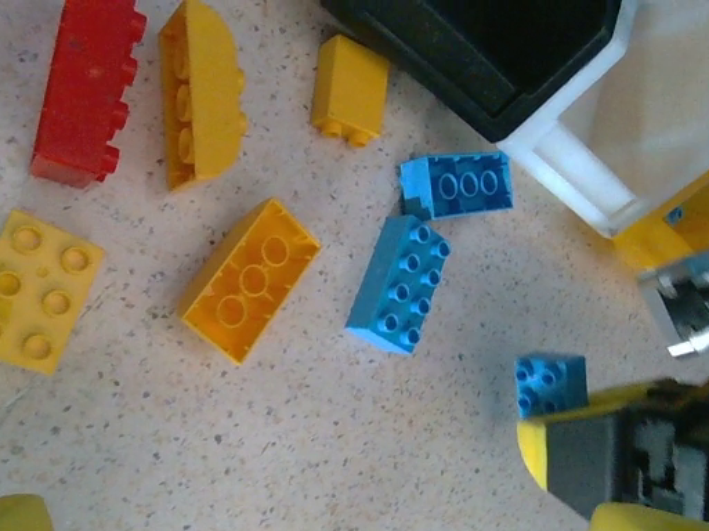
Query: Taking leftward in the camera view as positive, is the sideways position of the red lego at column 93, row 69 minus that of the gripper negative or positive?
Result: positive
Query: If a robot that mixes up left and right were told to grab the one on the left in this view, which of the blue brick at column 402, row 275 or the red lego at column 93, row 69 would it grab?
Result: the blue brick
Query: If every pixel's x is replaced by the image width minus x, which side of the blue brick at column 402, row 275 does the yellow lego at column 249, row 275 land on, right or left?
Result: right
Query: If this were one lens of a stereo pair, which would show the smaller disparity between left and right images: the red lego at column 93, row 69 or the blue brick at column 402, row 275?
Result: the blue brick
Query: With y growing downward, would a filter keeping objects whose y is greater than the y of the red lego at column 93, row 69 keep the blue brick at column 402, row 275?
Result: yes
Query: In a depth map where nearer surfaces are rendered brighter, which of the red lego at column 93, row 69 or the blue brick at column 402, row 275 would appear darker?
Result: the blue brick
